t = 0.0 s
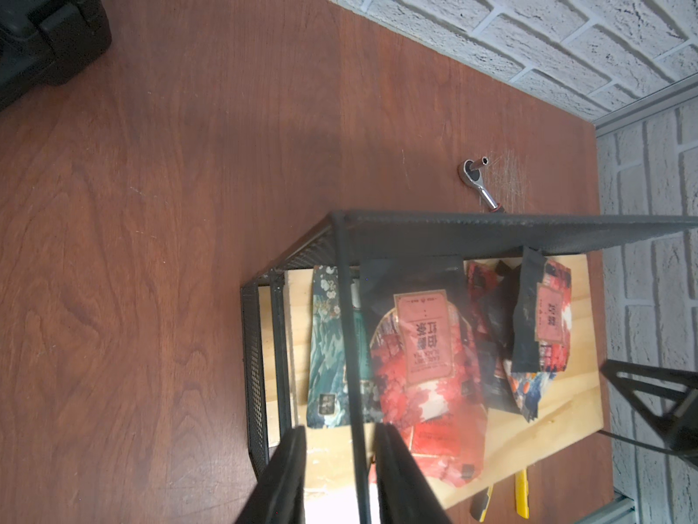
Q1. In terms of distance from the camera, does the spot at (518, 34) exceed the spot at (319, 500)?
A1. yes

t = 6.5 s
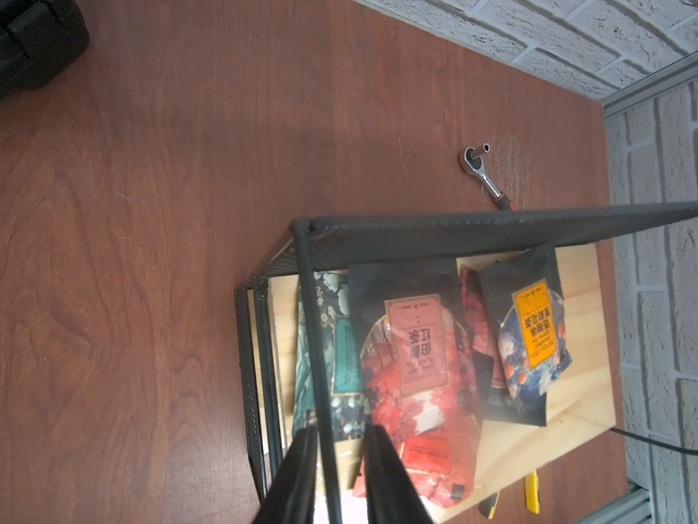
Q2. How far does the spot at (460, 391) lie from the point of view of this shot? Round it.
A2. roughly 18 cm

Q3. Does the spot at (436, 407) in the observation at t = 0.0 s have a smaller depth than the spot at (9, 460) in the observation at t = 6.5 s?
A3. yes

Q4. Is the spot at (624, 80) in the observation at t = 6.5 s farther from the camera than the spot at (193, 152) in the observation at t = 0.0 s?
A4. yes

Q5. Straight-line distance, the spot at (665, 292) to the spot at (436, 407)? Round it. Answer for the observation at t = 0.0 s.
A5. roughly 71 cm

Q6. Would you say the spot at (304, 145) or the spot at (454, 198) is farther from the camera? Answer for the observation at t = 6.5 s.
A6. the spot at (454, 198)

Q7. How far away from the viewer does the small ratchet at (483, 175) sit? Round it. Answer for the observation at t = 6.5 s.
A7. roughly 44 cm

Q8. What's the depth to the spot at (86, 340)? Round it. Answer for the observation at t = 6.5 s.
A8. roughly 25 cm

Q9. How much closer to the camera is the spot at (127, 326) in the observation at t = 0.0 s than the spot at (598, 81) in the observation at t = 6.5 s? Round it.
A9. 32 cm

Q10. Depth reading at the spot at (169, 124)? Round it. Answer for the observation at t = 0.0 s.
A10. roughly 29 cm

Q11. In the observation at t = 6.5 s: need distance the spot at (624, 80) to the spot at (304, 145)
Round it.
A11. roughly 66 cm

